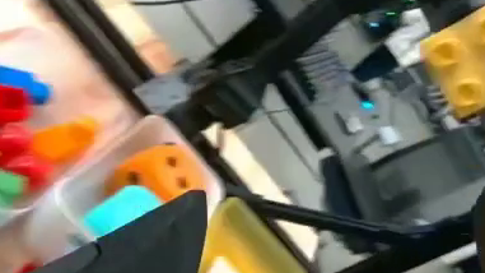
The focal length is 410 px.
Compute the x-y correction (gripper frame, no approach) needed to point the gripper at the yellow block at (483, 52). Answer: right: 4.8 cm; up: 3.4 cm
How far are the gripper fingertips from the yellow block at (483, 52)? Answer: 7.0 cm
